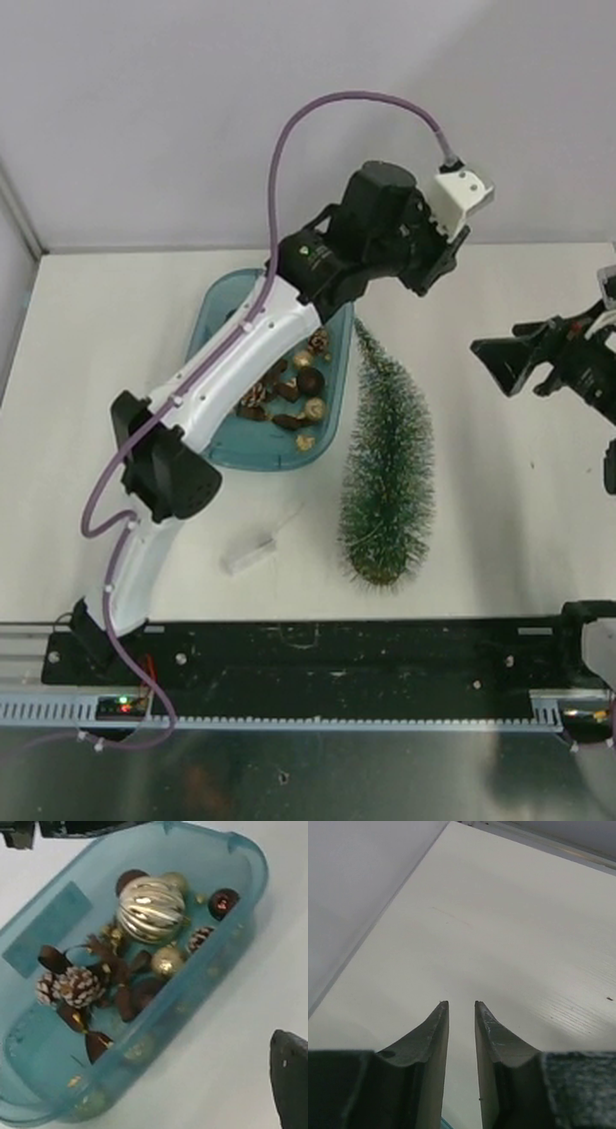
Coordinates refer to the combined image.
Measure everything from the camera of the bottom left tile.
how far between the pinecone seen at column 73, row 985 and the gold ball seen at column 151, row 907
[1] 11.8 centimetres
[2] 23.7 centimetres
[1] 11.8 centimetres
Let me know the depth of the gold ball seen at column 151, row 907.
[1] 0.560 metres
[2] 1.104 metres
[1] 0.560 metres
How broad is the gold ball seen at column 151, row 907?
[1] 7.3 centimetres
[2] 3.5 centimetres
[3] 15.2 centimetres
[1] 7.3 centimetres
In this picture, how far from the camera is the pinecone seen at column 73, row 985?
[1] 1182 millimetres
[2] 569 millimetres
[2] 569 millimetres
